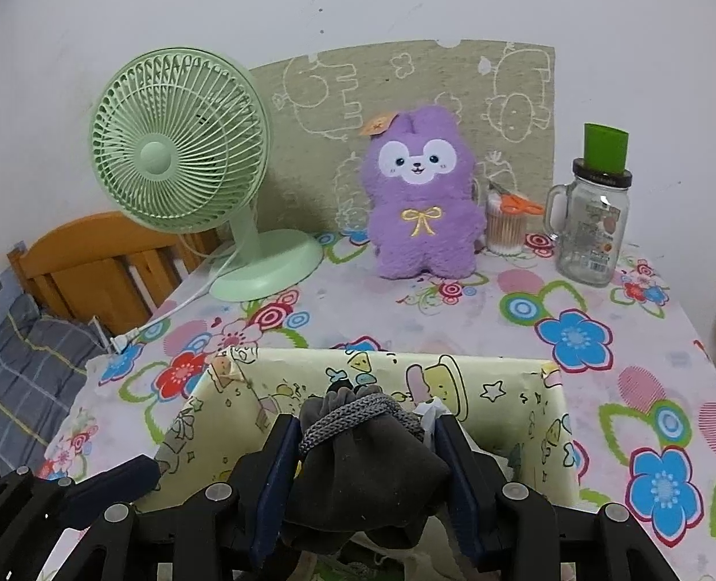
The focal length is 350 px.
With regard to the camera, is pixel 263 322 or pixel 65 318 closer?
pixel 263 322

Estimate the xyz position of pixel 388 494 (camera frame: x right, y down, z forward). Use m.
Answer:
(0.008, 0.054, 0.082)

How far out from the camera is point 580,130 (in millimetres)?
376

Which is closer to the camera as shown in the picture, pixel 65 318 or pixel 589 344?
pixel 589 344

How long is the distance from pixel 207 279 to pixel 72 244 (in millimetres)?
517

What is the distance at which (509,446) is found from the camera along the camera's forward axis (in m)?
0.182

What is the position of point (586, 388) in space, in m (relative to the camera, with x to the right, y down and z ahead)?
(0.192, 0.077, 0.243)

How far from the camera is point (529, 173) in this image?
434mm

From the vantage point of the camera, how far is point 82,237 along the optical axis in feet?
2.099

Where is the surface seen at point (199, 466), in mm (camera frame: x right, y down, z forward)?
(-88, 93, 161)

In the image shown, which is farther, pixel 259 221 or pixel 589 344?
pixel 259 221

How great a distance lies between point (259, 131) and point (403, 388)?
10.57 inches

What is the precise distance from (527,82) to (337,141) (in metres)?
0.275

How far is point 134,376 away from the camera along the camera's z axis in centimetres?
34.2

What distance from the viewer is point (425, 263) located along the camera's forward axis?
401mm

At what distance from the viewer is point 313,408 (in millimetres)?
113

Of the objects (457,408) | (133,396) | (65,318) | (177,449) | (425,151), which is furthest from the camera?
(65,318)

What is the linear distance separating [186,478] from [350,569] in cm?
9.9

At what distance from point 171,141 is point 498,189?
386mm

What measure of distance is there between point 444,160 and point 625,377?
0.296 m

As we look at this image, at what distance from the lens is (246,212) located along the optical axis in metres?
0.437

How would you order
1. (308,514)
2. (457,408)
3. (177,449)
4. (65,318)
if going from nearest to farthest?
(308,514) → (177,449) → (457,408) → (65,318)

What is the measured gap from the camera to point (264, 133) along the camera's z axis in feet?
1.016
